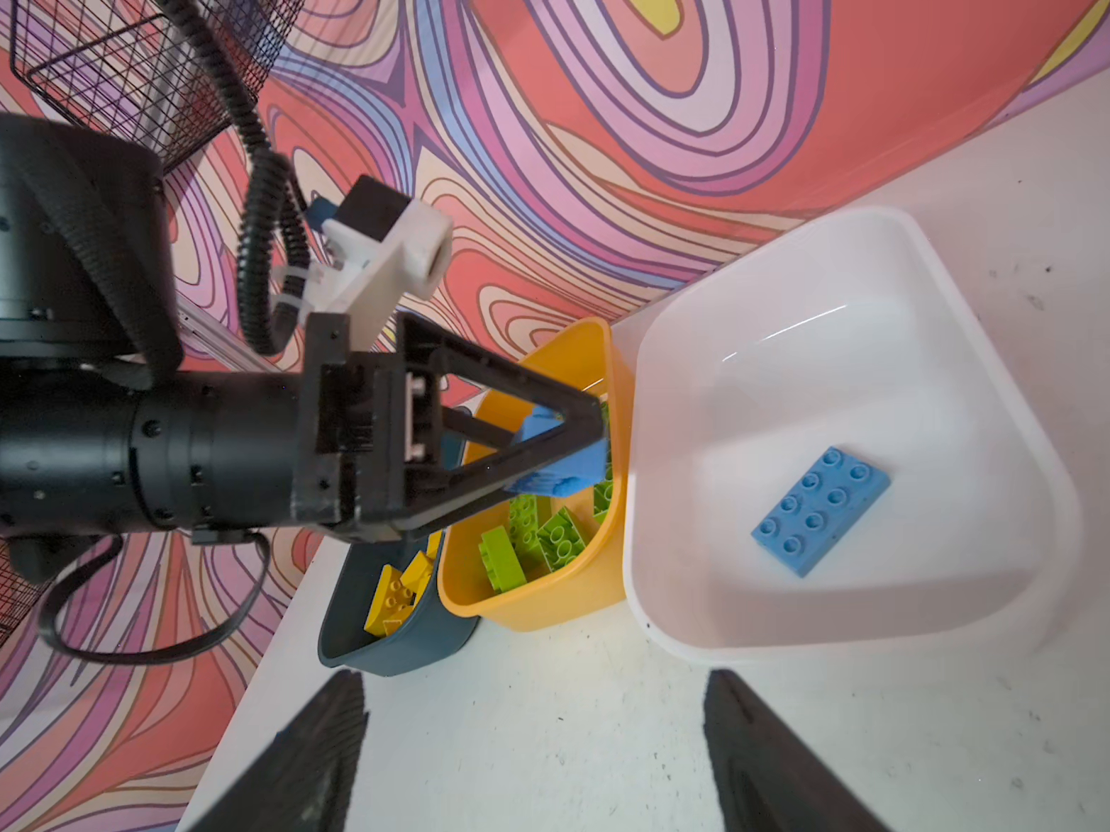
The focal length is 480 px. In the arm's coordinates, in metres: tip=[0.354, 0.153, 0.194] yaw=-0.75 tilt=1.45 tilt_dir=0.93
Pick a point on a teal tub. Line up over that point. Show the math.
Teal tub: at (389, 649)
Where the gripper would land: below the picture
Gap right in the picture ≈ -0.238 m
Gap up in the picture ≈ 0.151 m
Picture right, in the arm's axes = (cos(yaw), sin(yaw)) = (cos(-0.75), sin(-0.75)) = (0.732, -0.682)
Picture up, in the arm's axes = (-sin(yaw), cos(yaw)) = (0.682, 0.732)
Move = gap right × picture right + gap up × picture up = -0.238 × (0.732, -0.682) + 0.151 × (0.682, 0.732) = (-0.071, 0.273) m
Target = tip + move = (0.354, 0.153) + (-0.071, 0.273) = (0.283, 0.426) m
Length of the move = √((-0.071)² + 0.273²) = 0.282 m
Lined up before moving (within 0.02 m)? 0.282 ≥ 0.02, so no
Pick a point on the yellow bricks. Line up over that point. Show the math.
Yellow bricks: at (393, 596)
Where the gripper would land: below the picture
Gap right in the picture ≈ -0.302 m
Gap up in the picture ≈ 0.241 m
Picture right, in the arm's axes = (cos(yaw), sin(yaw)) = (cos(-0.75), sin(-0.75)) = (0.732, -0.682)
Picture up, in the arm's axes = (-sin(yaw), cos(yaw)) = (0.682, 0.732)
Move = gap right × picture right + gap up × picture up = -0.302 × (0.732, -0.682) + 0.241 × (0.682, 0.732) = (-0.057, 0.382) m
Target = tip + move = (0.354, 0.153) + (-0.057, 0.382) = (0.297, 0.535) m
Length of the move = √((-0.057)² + 0.382²) = 0.386 m
Lined up before moving (within 0.02 m)? 0.386 ≥ 0.02, so no
